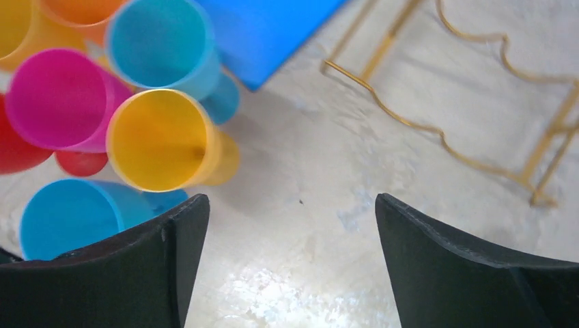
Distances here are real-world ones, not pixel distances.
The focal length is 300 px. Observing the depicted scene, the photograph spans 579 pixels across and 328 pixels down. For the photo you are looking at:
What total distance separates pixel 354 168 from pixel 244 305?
23.4 centimetres

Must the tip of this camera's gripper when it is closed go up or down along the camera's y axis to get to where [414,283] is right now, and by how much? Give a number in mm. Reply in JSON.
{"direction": "down", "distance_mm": 25}

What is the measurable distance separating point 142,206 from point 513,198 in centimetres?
46.0

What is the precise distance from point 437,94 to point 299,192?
234 millimetres

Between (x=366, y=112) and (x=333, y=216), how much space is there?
0.491 ft

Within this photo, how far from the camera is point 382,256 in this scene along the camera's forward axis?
1.303ft

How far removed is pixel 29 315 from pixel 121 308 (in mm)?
24

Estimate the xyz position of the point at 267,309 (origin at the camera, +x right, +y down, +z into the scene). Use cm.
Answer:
(-3.7, 18.7, 39.2)

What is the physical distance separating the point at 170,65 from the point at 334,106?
8.29 inches

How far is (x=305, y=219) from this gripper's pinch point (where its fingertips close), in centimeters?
25.5

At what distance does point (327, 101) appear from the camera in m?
0.407

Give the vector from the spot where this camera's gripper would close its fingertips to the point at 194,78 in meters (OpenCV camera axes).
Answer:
(-0.081, -0.089, 0.094)

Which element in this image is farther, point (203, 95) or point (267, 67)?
point (267, 67)

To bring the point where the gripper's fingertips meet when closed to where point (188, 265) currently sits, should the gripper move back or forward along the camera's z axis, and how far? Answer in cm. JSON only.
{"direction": "back", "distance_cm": 2.9}

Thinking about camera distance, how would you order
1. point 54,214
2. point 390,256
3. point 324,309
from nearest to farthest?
1. point 390,256
2. point 54,214
3. point 324,309

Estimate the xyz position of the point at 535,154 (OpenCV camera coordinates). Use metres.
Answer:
(0.334, -0.021, 0.406)

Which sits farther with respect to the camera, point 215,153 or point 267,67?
point 267,67

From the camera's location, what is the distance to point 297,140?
1.325 feet

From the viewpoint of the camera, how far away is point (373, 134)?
1.330ft

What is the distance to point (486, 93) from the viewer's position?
41.0 centimetres

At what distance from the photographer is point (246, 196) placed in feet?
1.309

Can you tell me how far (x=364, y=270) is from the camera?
1.299 ft

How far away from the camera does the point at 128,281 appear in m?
0.077

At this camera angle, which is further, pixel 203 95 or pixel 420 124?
pixel 420 124

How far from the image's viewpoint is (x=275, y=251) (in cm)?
39.6

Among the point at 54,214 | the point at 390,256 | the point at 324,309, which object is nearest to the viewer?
the point at 390,256

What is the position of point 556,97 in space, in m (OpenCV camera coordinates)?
(0.367, -0.100, 0.411)
